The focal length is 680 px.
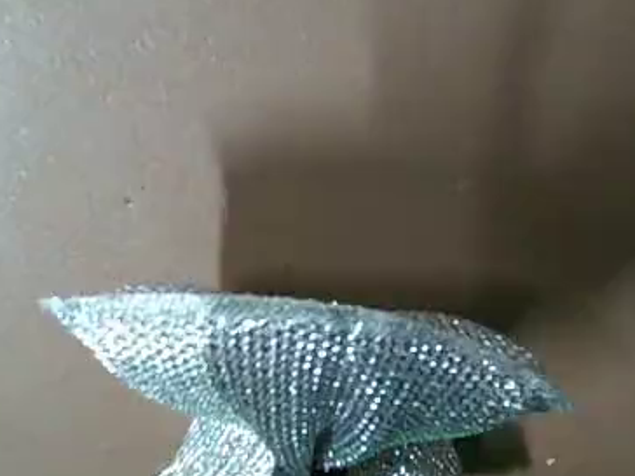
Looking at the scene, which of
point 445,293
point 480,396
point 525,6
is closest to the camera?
point 525,6

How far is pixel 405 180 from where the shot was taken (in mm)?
131

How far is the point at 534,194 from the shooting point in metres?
0.13

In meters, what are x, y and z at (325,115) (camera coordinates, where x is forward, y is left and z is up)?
(0.124, -0.002, 0.022)

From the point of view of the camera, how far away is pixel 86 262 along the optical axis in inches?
5.98

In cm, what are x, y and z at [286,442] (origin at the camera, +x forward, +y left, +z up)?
(13.2, 0.6, -4.0)

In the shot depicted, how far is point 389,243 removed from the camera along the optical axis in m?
0.14

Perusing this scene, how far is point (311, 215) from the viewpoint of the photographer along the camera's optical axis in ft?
0.45

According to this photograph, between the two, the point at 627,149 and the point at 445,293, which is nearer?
the point at 627,149

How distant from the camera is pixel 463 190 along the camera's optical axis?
0.13 metres

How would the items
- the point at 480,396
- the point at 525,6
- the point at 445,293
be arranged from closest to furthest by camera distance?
the point at 525,6
the point at 480,396
the point at 445,293

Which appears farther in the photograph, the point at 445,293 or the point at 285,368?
the point at 445,293

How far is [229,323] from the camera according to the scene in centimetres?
12.3

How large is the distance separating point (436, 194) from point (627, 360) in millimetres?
68

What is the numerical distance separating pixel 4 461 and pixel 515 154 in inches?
6.97

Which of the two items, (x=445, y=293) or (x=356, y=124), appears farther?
(x=445, y=293)

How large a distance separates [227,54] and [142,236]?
4.7 cm

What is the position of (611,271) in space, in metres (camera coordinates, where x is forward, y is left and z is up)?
(0.142, -0.063, -0.007)

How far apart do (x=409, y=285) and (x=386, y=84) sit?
0.05 m

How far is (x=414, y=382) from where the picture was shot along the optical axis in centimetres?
12.5

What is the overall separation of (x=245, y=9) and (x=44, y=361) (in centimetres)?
11.1

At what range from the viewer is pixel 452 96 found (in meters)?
0.12

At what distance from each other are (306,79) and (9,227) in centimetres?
7.5
